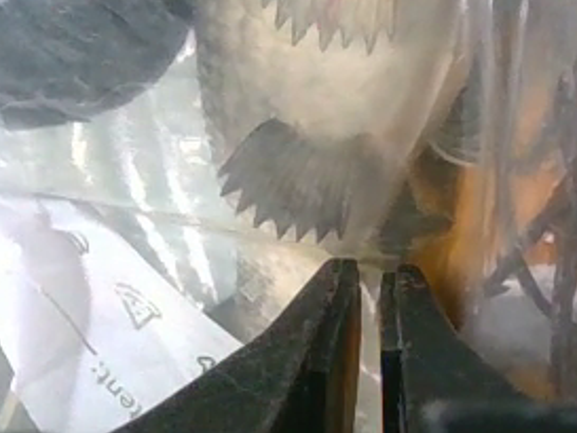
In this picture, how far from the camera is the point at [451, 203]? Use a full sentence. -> In camera coordinates, the point at [451, 203] has a depth of 140 millimeters.
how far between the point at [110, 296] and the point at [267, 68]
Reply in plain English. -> Straight-line distance, the point at [110, 296] to the point at [267, 68]: 70 millimeters.
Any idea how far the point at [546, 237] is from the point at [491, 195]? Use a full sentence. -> From the point at [546, 237] to the point at [491, 195] it is 11 millimeters.
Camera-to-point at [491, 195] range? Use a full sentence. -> The camera sees the point at [491, 195] at a depth of 137 millimeters.
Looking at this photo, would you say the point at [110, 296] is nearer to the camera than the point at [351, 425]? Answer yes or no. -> No.
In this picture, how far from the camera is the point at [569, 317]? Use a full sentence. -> From where the picture was taken, the point at [569, 317] is about 141 millimeters away.
